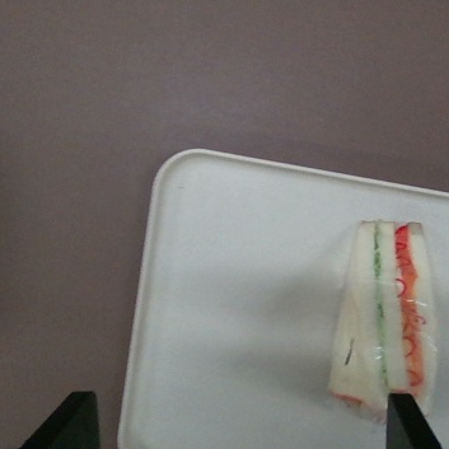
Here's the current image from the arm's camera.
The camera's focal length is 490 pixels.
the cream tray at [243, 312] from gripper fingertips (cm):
22.7
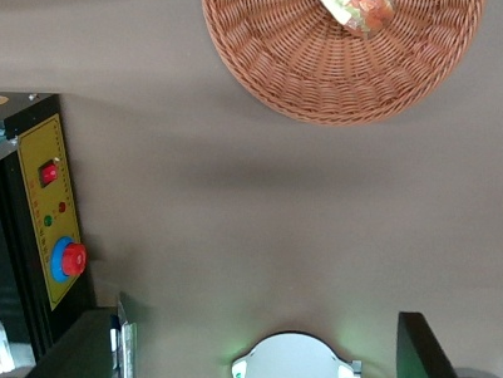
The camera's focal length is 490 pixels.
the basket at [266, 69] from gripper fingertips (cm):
42.7
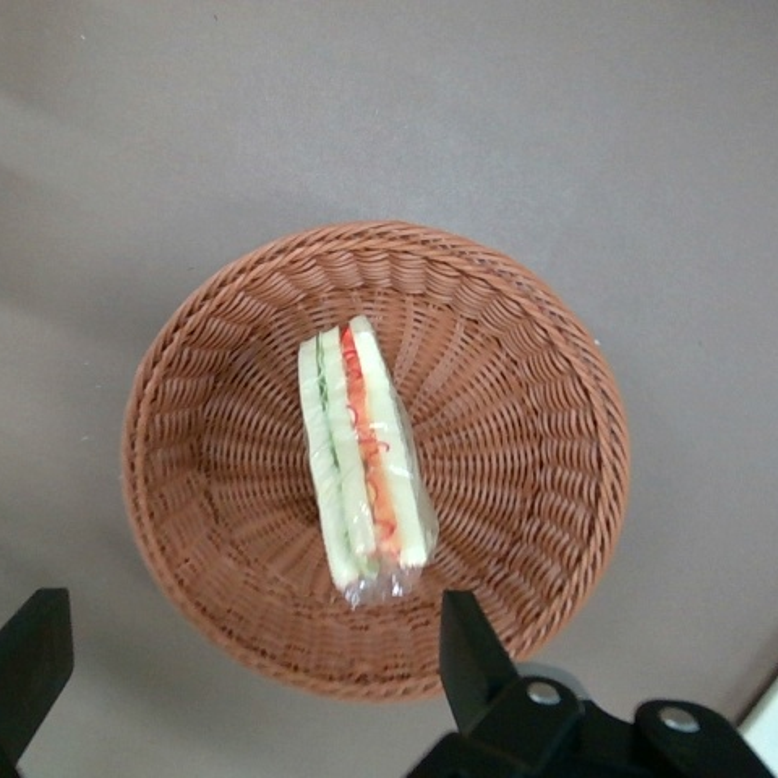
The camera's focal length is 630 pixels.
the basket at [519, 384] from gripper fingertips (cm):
27.6
